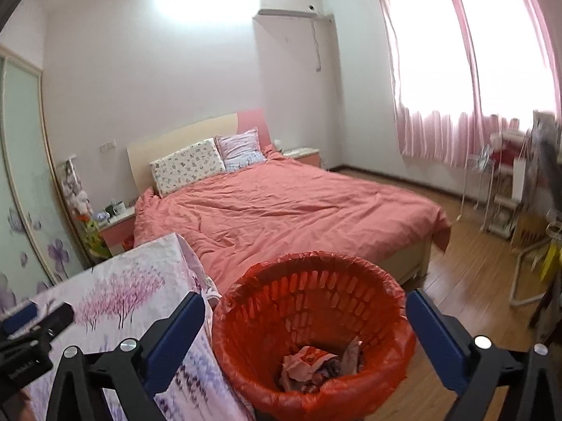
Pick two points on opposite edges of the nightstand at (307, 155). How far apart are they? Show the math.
Physical size ≈ 37.5 cm
Endpoints: (288, 150), (320, 159)
Apparent size = sqrt((320 - 288)^2 + (159 - 150)^2) = 33 px
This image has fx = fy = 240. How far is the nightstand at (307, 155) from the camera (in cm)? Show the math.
Distance = focal length * physical size / apparent size = 240 * 37.5 / 33 = 272.7 cm
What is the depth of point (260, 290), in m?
0.390
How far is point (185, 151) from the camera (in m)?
1.927
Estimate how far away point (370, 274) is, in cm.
36.4
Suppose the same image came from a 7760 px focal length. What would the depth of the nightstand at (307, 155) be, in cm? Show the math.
Distance = focal length * physical size / apparent size = 7760 * 37.5 / 33 = 8818.2 cm
